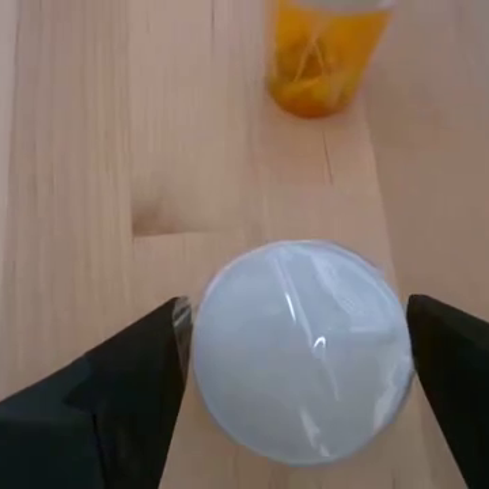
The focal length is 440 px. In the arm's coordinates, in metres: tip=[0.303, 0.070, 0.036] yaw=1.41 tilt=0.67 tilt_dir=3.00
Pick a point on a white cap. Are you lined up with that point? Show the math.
White cap: at (299, 349)
Spot straight below the gripper: (310, 320)
Gap right in the image ≈ -0.004 m
Gap up in the image ≈ -0.009 m
Image right, in the arm's axes = (cos(yaw), sin(yaw)) = (cos(1.41), sin(1.41)) = (0.160, 0.987)
Image up, in the arm's axes = (-sin(yaw), cos(yaw)) = (-0.987, 0.160)
Move = gap right × image right + gap up × image up = -0.004 × (0.160, 0.987) + (-0.009) × (-0.987, 0.160) = (0.008, -0.005) m
New position = tip + move = (0.303, 0.070) + (0.008, -0.005) = (0.311, 0.065) m
Length of the move = √(0.008² + (-0.005)²) = 0.009 m
Lined up (within 0.02 m)? 0.009 < 0.02, so yes
